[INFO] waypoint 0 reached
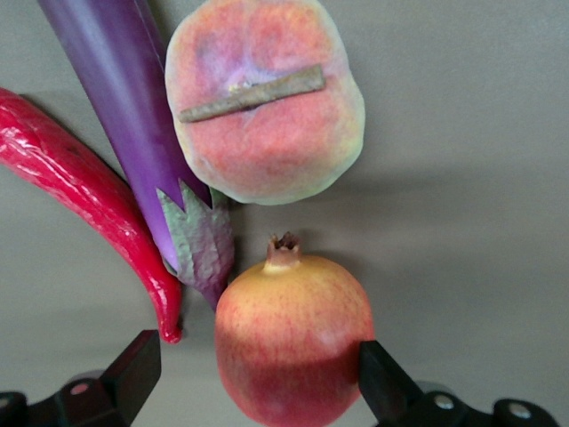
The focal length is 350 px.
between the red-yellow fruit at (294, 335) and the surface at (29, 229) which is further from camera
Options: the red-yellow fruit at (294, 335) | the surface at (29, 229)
the surface at (29, 229)

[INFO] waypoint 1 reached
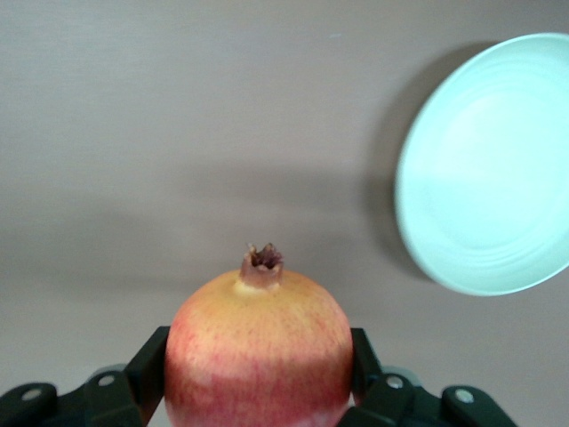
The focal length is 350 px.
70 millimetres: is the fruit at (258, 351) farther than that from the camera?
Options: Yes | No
Yes

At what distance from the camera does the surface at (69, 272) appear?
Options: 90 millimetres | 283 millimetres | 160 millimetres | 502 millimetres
283 millimetres

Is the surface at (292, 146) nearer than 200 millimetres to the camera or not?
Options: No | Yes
No

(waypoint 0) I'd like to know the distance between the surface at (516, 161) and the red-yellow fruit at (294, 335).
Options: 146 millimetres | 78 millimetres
146 millimetres

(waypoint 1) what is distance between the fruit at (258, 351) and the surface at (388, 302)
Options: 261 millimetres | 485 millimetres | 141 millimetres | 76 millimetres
261 millimetres

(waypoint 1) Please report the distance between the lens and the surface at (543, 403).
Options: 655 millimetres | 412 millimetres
412 millimetres

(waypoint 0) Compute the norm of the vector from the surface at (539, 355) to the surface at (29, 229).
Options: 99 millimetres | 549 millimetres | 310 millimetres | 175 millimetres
310 millimetres

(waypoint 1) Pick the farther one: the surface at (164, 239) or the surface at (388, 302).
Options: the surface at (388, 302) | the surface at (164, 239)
the surface at (388, 302)

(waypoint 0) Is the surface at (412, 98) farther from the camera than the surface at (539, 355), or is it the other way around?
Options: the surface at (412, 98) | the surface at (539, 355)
the surface at (539, 355)

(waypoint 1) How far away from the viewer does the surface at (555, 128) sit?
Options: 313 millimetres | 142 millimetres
313 millimetres

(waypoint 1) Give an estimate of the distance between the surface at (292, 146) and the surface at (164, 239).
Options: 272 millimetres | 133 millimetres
133 millimetres

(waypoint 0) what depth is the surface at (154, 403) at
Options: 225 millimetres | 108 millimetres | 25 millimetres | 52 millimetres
225 millimetres

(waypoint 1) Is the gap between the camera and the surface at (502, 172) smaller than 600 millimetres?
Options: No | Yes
Yes

